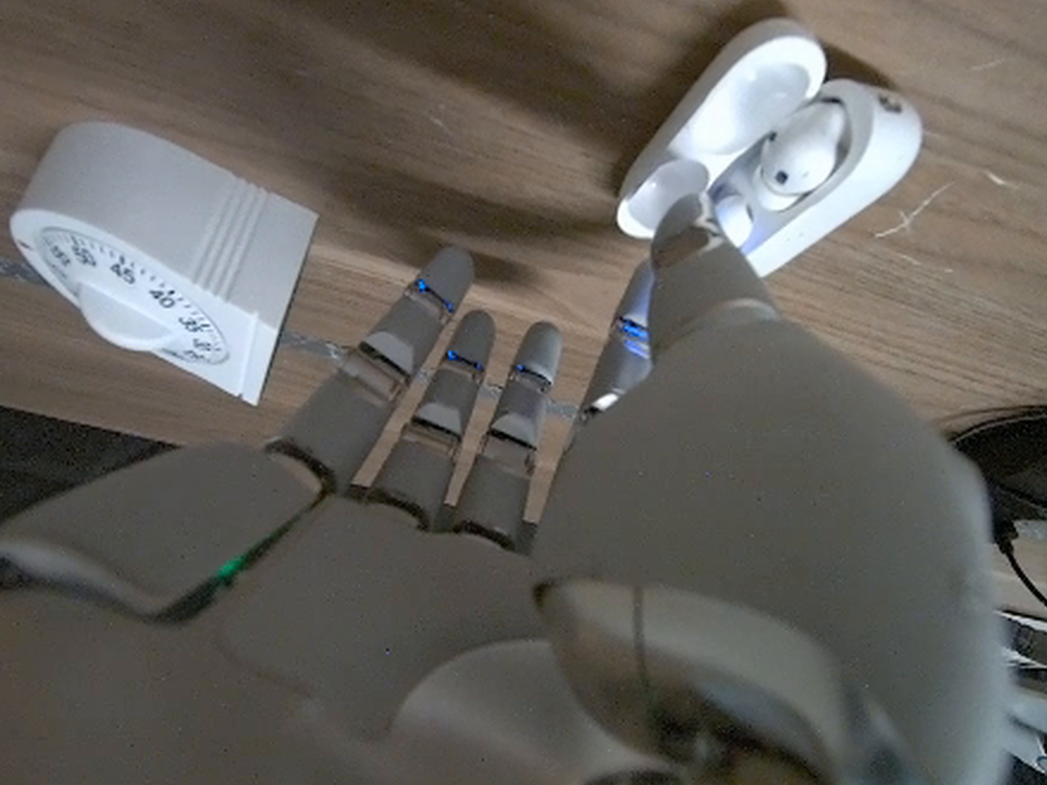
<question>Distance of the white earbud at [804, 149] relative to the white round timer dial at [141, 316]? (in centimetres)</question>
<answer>Around 20.4 cm.</answer>
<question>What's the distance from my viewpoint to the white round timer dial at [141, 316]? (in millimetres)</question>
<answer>Somewhere near 181 mm.</answer>
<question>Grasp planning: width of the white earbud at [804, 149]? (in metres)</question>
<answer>Close to 0.015 m.</answer>
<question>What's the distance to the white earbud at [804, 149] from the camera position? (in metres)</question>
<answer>Approximately 0.119 m.</answer>
